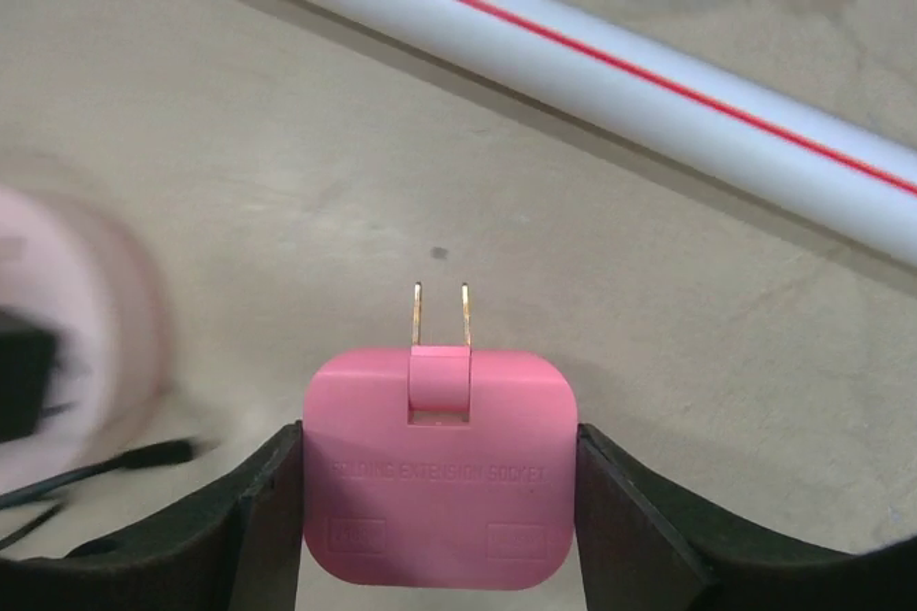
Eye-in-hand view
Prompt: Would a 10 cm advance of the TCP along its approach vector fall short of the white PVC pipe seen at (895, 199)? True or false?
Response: False.

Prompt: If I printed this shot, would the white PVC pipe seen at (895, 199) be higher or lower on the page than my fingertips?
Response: Higher.

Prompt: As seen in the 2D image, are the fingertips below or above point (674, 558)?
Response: Above.

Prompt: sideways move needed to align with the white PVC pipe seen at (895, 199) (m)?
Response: Right by 0.11 m.

